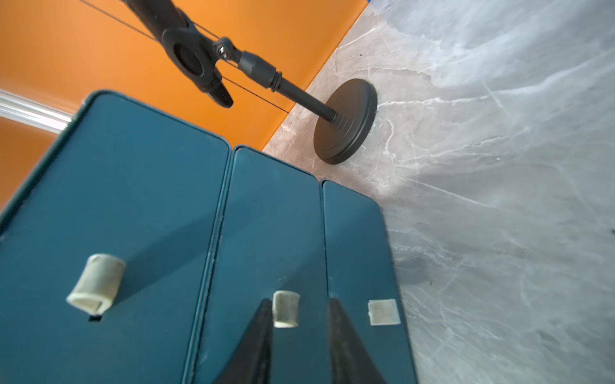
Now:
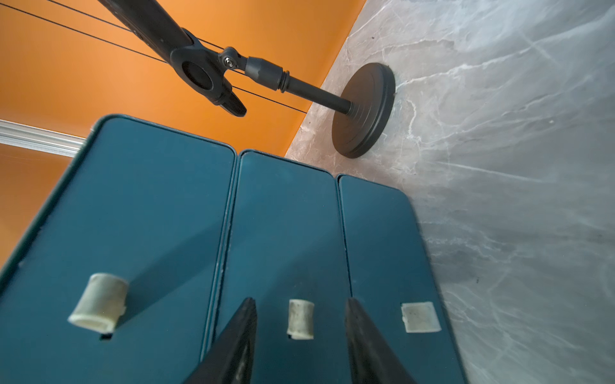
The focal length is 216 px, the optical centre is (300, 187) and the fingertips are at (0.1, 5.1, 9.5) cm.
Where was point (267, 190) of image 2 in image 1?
[260, 187]
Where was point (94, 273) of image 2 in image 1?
[94, 253]
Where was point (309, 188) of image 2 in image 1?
[297, 189]
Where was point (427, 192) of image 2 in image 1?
[396, 204]
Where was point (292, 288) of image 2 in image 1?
[277, 280]
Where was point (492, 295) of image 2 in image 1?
[441, 296]
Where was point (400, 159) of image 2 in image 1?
[376, 172]
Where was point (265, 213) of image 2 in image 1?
[257, 209]
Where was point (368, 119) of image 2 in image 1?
[350, 131]
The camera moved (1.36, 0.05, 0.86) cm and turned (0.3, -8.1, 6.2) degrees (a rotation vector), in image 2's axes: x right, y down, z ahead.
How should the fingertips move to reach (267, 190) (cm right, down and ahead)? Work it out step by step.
In image 1: (260, 187)
Lens distortion: small
With the camera's turn undone = (260, 187) rotated by (-0.3, 8.1, -6.2) degrees = (291, 191)
Shift in x = 291 - 267 = 24 px
Pixels from centre = 291 - 300 = -9 px
Depth = (focal length * move right - pixels from centre * move ahead) / shift = (216 * 1.36 - (-9) * 0.86) / 24 = (293.76 - (-7.74)) / 24 = 301.5 / 24 = 12.6 cm
Right of the camera = (x - centre x) * depth / focal length = (267 - 300) * 12.6 / 216 = -1.9 cm
Down from the camera = (y - centre y) * depth / focal length = (190 - 187) * 12.6 / 216 = 0.2 cm
From the fingertips = (right, down, depth) - fingertips = (-1.9, 0.2, 12.6) - (0.1, 5.1, 9.5) = (-2.0, -4.9, 3.1) cm
Between the fingers? no
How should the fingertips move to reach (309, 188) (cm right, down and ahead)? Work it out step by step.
In image 1: (297, 189)
Lens distortion: small
With the camera's turn undone = (297, 189) rotated by (-0.3, 8.1, -6.2) degrees = (328, 189)
Shift in x = 328 - 309 = 19 px
Pixels from centre = 328 - 300 = 28 px
Depth = (focal length * move right - pixels from centre * move ahead) / shift = (216 * 1.36 - 28 * 0.86) / 19 = (293.76 - 24.08) / 19 = 269.68 / 19 = 14.2 cm
Right of the camera = (x - centre x) * depth / focal length = (309 - 300) * 14.2 / 216 = 0.6 cm
Down from the camera = (y - centre y) * depth / focal length = (188 - 187) * 14.2 / 216 = 0.1 cm
From the fingertips = (right, down, depth) - fingertips = (0.6, 0.1, 14.2) - (0.1, 5.1, 9.5) = (0.5, -5.0, 4.7) cm
Between the fingers? no
